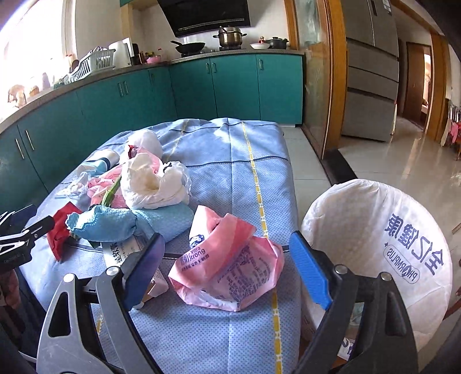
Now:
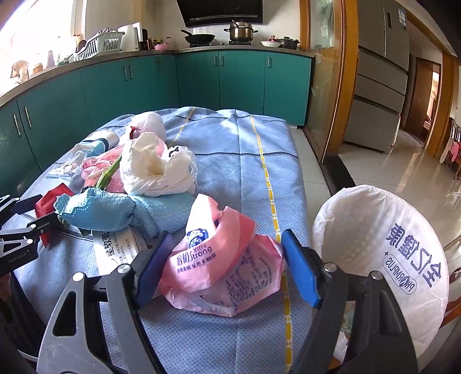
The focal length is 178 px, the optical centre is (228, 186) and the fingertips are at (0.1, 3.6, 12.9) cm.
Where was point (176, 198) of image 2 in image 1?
[172, 209]
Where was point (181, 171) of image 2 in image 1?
[174, 185]
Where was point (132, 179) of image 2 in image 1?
[132, 196]
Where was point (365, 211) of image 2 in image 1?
[360, 205]
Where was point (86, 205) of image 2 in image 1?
[94, 221]
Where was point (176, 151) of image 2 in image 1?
[169, 166]
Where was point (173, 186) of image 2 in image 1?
[168, 199]
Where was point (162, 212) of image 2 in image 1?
[160, 222]
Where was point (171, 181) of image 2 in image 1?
[166, 195]
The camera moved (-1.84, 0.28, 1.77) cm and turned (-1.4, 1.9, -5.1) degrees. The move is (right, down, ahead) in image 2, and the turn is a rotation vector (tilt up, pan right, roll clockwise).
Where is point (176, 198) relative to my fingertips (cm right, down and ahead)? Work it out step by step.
Same point in image 1: (172, 209)
Lens distortion: too large to triangulate
Depth by eye ~ 15.8 cm
Right of the camera ~ -4.8 cm
Down from the camera ~ 1.1 cm
From the fingertips = (right, down, depth) - fingertips = (-4.8, 1.1, 15.8) - (0.1, 3.6, 12.9) = (-4.9, -2.5, 2.9) cm
Between the fingers? no
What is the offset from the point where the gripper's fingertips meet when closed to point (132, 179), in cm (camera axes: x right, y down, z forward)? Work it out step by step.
Same point in image 1: (132, 196)
Lens distortion: too large to triangulate
Depth by eye ~ 14.0 cm
Right of the camera ~ -8.5 cm
Down from the camera ~ -0.6 cm
From the fingertips = (right, down, depth) - fingertips = (-8.5, -0.6, 14.0) - (0.1, 3.6, 12.9) = (-8.6, -4.2, 1.1) cm
Between the fingers? no
